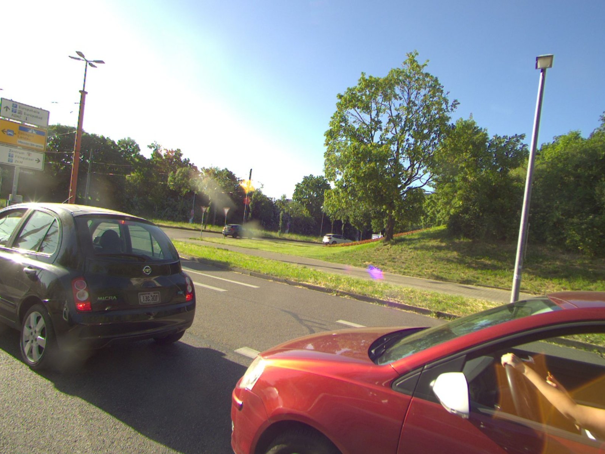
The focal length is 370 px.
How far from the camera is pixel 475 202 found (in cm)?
2129

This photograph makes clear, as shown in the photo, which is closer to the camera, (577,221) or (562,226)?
(577,221)

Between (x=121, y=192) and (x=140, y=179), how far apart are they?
6.02 metres

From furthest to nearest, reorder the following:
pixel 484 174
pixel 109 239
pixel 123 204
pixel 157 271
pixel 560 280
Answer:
pixel 123 204 > pixel 484 174 > pixel 560 280 > pixel 109 239 > pixel 157 271

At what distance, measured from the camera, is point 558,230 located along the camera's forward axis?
18244 millimetres

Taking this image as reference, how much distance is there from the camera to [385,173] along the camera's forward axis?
2257cm

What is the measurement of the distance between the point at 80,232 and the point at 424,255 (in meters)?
19.0

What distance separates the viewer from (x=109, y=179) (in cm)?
6404

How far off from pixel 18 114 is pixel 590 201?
96.7 ft

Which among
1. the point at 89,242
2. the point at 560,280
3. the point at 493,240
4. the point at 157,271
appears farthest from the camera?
the point at 493,240

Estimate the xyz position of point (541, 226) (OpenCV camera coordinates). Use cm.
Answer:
(1188, -2, 1880)

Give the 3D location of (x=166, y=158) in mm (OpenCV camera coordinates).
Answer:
(-27015, -13089, 73969)

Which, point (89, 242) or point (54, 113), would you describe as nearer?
point (89, 242)

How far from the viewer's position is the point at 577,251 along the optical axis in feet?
57.3

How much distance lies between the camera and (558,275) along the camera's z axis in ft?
52.1

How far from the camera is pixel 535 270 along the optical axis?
16.6 meters

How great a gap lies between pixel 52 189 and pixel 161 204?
18416mm

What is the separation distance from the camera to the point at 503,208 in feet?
67.4

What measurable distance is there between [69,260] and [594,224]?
20633 millimetres

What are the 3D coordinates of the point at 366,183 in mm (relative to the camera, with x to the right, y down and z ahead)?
(3592, -2340, 21111)

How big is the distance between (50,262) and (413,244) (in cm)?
2120

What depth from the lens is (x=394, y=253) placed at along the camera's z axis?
2198 cm

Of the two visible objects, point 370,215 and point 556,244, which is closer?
point 556,244
